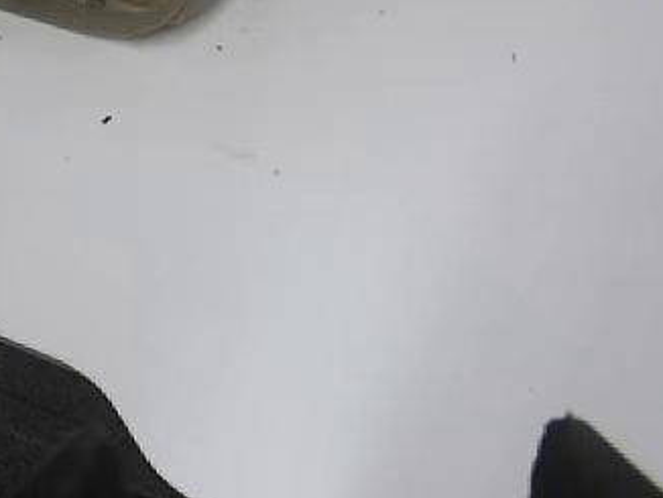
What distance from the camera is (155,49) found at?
29.9 cm

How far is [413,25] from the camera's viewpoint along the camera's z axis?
296 millimetres

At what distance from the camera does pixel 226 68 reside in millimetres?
296

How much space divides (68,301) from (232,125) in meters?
0.069

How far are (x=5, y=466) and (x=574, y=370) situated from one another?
0.755 m

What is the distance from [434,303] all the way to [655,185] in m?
0.070

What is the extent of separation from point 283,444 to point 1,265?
9.5 centimetres

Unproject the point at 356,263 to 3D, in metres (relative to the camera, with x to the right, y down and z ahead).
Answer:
(0.007, 0.004, 0.275)

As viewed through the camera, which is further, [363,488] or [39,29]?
[39,29]

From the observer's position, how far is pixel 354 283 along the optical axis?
0.273 meters

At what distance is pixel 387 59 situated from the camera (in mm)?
293

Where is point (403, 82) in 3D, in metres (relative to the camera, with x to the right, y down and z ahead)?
(0.021, -0.048, 0.290)

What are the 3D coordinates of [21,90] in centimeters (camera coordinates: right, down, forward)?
(-9.1, -4.6, 29.8)

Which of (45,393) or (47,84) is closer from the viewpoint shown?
(47,84)

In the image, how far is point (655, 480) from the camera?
25.1cm

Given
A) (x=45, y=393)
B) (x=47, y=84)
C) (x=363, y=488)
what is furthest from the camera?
(x=45, y=393)

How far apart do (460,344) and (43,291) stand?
0.381ft

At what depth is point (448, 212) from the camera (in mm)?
277

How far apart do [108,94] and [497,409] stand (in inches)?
5.66

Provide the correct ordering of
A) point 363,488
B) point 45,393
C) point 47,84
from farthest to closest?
point 45,393 → point 47,84 → point 363,488

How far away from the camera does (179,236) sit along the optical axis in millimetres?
281

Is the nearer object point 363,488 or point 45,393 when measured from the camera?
point 363,488

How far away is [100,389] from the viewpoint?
27.0 centimetres
